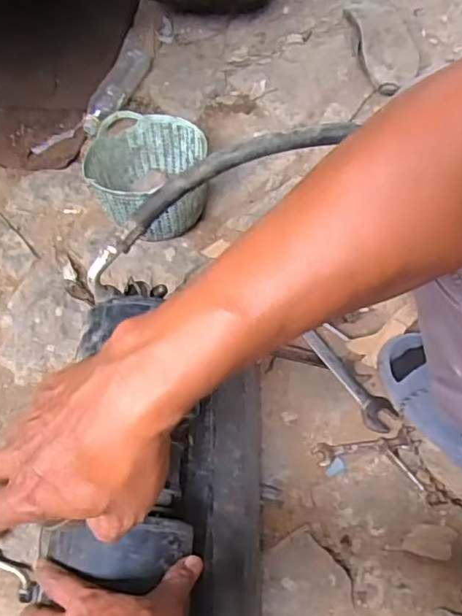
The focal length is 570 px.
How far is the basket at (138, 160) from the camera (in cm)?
91.2
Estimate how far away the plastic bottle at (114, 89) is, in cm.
108.9
